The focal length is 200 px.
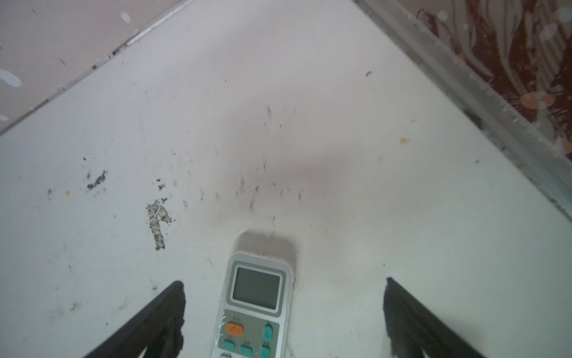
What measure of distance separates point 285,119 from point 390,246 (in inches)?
5.45

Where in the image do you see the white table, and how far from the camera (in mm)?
(309, 92), 200 mm

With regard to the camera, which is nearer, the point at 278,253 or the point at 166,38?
the point at 278,253

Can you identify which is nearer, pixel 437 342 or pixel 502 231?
pixel 437 342

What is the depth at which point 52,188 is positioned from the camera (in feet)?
0.746

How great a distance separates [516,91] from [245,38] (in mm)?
281

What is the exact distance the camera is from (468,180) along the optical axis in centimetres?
15.9

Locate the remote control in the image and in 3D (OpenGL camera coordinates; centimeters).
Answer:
[257, 303], at (-2.1, -9.1, -15.3)

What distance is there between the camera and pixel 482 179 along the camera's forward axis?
157 mm

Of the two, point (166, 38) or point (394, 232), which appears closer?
point (394, 232)

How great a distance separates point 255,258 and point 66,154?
26.0 cm

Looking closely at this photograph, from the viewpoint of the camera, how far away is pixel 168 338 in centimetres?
8.2

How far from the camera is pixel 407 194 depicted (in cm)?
16.4

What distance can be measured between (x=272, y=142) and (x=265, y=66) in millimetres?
83

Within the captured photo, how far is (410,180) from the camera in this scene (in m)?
0.166

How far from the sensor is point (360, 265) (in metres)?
0.158

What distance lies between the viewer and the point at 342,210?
0.557 feet

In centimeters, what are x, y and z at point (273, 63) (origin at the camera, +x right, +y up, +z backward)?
(-1.3, 11.3, -21.5)

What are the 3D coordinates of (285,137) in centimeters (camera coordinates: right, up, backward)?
(0.0, 3.4, -19.3)
